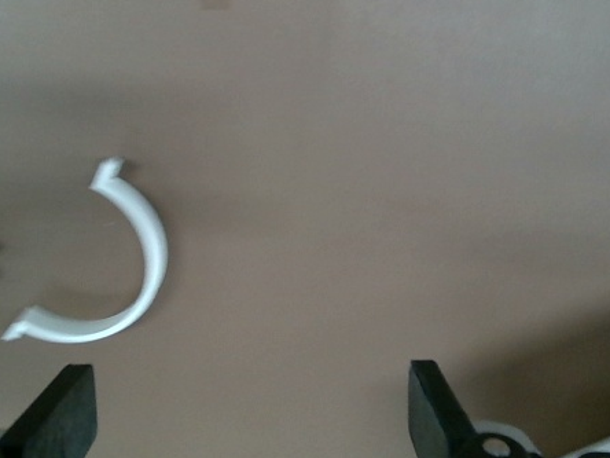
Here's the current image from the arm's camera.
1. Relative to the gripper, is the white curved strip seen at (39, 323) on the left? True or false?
true
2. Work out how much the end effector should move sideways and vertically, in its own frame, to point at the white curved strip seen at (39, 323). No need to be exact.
Go 0.22 m to the left and 0.11 m down.
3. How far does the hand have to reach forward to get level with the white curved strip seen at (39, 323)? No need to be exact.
Something like 0.31 m.
